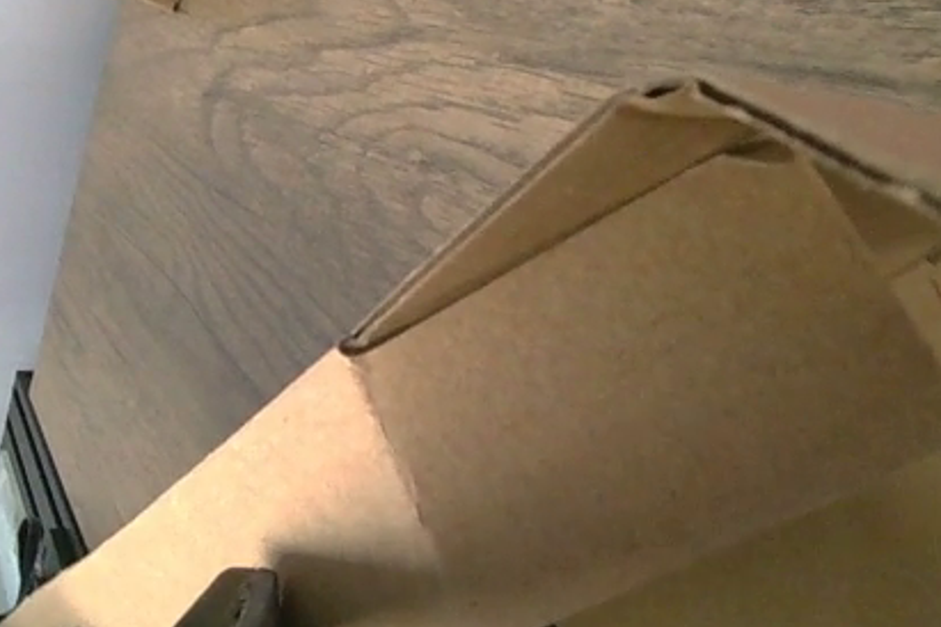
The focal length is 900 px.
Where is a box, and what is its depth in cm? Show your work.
Position in the image: (662, 355)
Endpoints: (451, 246), (606, 601)
Size in pixels = √((606 - 451)² + (601 - 246)²) = 387 px
Actual size ≈ 3.1 cm
Distance from the camera = focal length · actual size / size in pixels = 900 · 3.1 / 387 = 7.2 cm
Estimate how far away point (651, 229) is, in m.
0.068
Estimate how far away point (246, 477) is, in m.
0.099
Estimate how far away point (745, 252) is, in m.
0.065
